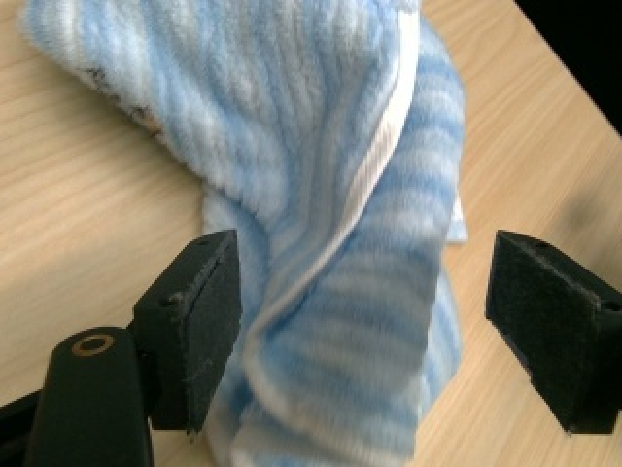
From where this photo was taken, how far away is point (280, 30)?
12.6 cm.
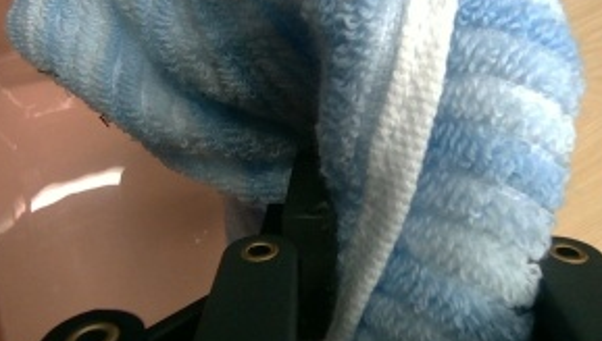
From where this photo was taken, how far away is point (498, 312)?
6.3 cm.
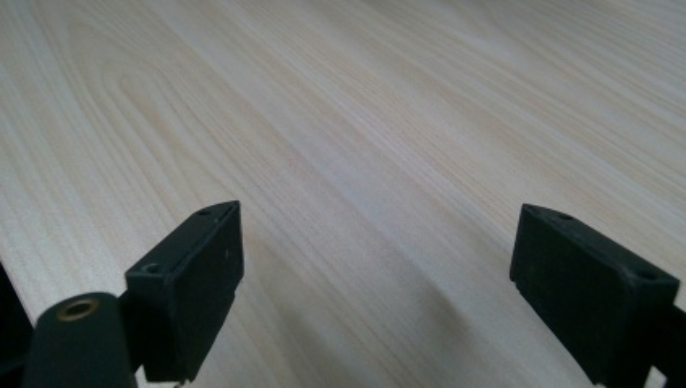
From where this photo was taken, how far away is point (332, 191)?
14.2 cm.
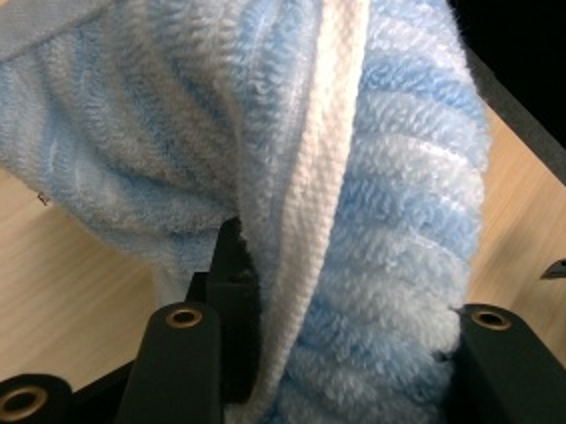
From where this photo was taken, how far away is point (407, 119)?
6.8 cm.
